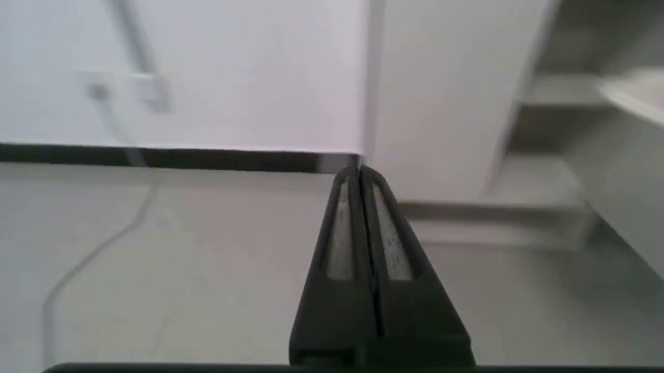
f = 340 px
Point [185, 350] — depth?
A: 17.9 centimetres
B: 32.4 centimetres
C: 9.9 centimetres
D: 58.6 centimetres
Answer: D
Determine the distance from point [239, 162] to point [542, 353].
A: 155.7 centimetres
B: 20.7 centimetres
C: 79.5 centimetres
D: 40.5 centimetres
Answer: C
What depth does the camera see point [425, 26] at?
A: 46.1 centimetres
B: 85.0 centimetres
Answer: A
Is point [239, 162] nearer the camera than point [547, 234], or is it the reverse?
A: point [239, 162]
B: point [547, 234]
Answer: B
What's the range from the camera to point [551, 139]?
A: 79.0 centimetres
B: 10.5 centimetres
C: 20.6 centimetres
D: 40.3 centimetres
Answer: A
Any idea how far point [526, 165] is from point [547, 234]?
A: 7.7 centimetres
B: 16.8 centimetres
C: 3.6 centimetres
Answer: B
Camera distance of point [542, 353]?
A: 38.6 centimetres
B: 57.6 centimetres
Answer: B
